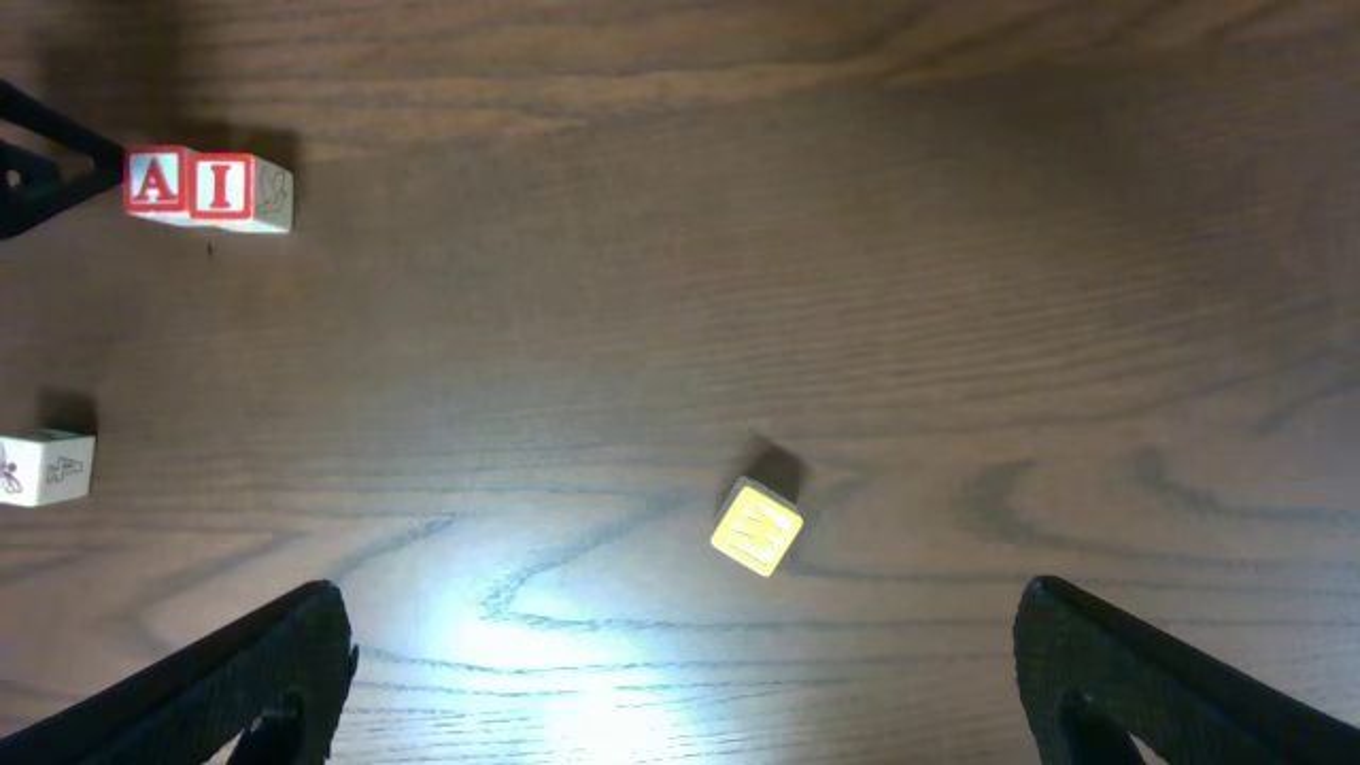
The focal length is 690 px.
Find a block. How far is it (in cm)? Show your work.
Location: (757, 530)
Endpoints: (724, 507), (789, 547)
Span in the image = sqrt((789 - 724)^2 + (547 - 507)^2) = 76 px
Physical span ≈ 3.3 cm
Distance from the camera = focal length * physical span / span in the image = 690 * 3.3 / 76 = 30.0 cm
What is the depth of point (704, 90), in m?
0.323
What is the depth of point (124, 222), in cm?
34.0
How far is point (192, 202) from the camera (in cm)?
30.6
